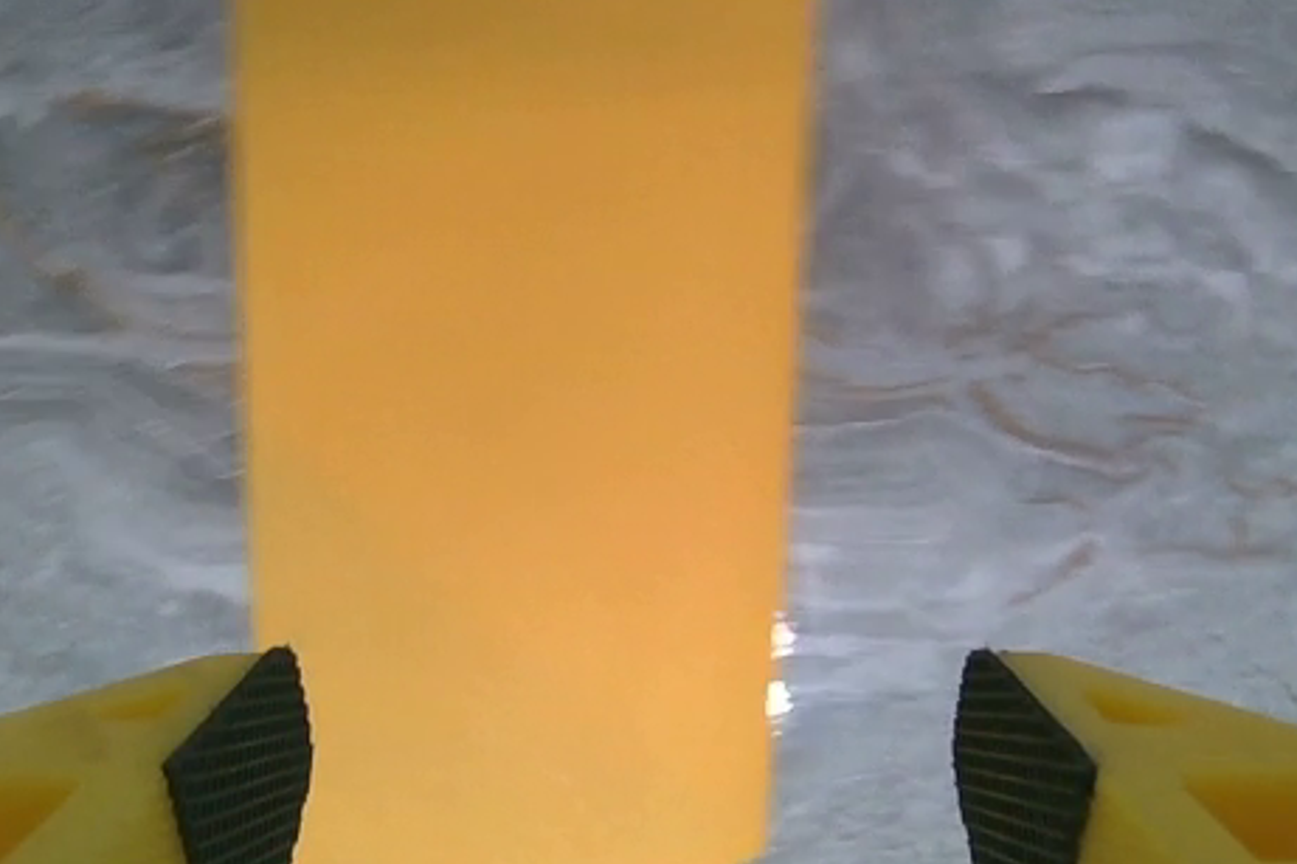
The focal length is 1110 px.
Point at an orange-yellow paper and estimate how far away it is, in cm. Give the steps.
Position in the image: (524, 15)
Edges: (246, 358), (794, 358)
Span in pixels = 794 - 246 = 548 px
Real span ~ 9.8 cm
Distance from the camera = focal length * real span / span in pixels = 1110 * 9.8 / 548 = 19.9 cm
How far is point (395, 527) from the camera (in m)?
0.187
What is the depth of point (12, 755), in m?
0.070
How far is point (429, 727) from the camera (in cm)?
19.4
